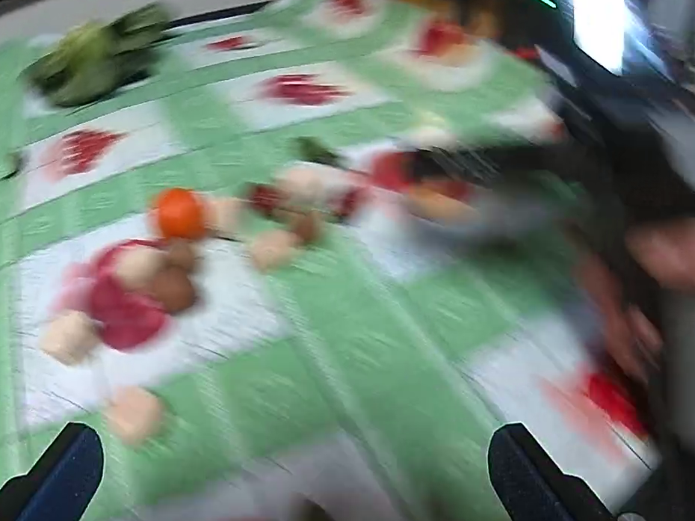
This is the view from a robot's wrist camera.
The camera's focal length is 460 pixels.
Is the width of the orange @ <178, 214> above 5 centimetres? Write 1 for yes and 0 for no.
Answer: 0
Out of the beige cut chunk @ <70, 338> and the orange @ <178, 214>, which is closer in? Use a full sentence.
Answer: Looking at the beige cut chunk @ <70, 338> and the orange @ <178, 214>, the camera sits closer to the beige cut chunk.
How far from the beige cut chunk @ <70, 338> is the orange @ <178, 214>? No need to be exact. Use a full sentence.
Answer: Measured point to point, the orange @ <178, 214> and the beige cut chunk @ <70, 338> are 9 centimetres apart.
